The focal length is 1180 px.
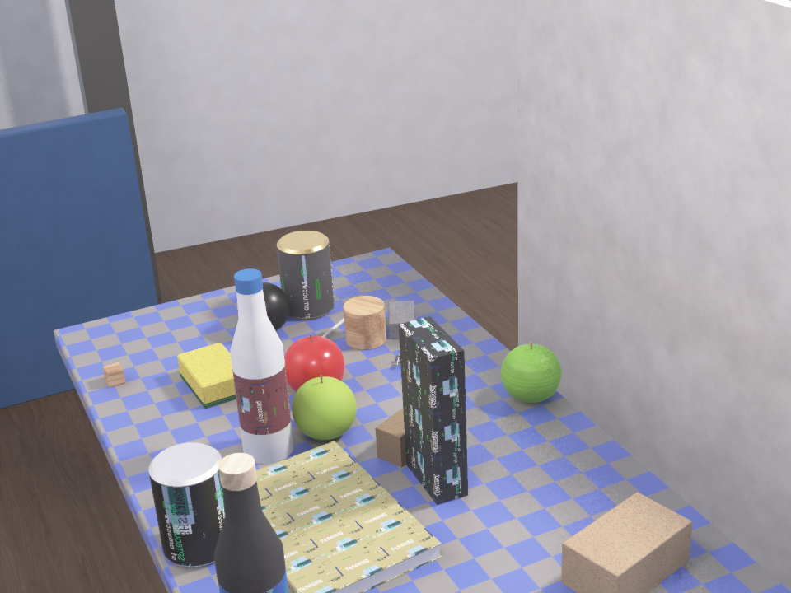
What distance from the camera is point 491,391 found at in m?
1.49

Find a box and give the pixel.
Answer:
(400, 315)

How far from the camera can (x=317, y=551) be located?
1201mm

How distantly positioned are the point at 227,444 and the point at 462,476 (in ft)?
0.99

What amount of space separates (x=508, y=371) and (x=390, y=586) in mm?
357

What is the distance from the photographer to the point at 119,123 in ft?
9.16

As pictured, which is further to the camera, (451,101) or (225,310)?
(451,101)

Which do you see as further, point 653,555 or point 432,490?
point 432,490

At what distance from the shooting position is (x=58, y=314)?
9.578 feet

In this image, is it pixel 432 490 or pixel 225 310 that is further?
pixel 225 310

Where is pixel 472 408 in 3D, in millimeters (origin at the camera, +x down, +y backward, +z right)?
(139, -1455, 95)

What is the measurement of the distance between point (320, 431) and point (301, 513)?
0.14 meters

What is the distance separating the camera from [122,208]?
288.1 centimetres

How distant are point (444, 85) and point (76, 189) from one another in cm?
146.4

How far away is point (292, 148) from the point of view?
3762 millimetres

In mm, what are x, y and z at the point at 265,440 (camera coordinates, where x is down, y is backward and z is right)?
(166, -1359, -150)

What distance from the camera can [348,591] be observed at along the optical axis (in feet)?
3.81

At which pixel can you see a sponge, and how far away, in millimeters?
(208, 374), 1495 millimeters

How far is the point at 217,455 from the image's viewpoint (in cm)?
120.3
